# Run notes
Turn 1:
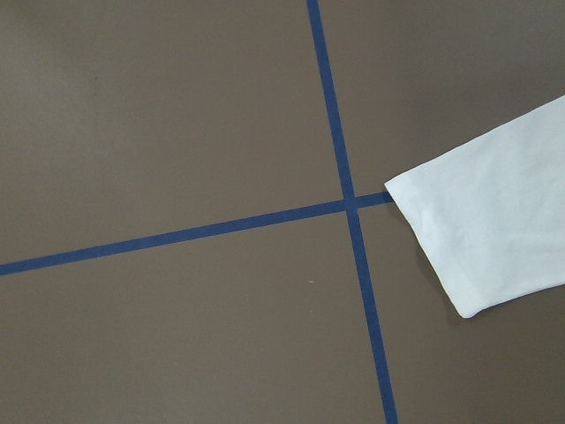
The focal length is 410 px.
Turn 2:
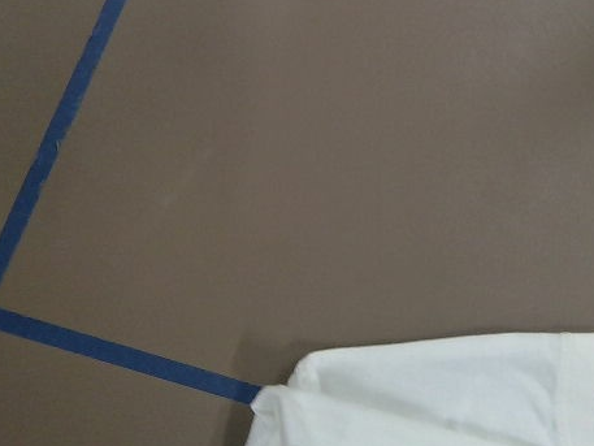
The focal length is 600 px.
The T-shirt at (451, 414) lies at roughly three hundred twenty-six millimetres from the camera.
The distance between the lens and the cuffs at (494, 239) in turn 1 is three hundred forty millimetres.
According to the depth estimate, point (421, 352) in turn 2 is three hundred thirty millimetres from the camera.
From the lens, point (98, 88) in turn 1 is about three hundred seventy-nine millimetres away.
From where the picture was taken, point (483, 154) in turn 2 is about three hundred fifty-eight millimetres away.
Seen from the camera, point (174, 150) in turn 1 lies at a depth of three hundred seventy millimetres.
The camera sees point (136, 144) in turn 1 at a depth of three hundred seventy-three millimetres.
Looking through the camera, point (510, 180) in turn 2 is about three hundred fifty-seven millimetres away.
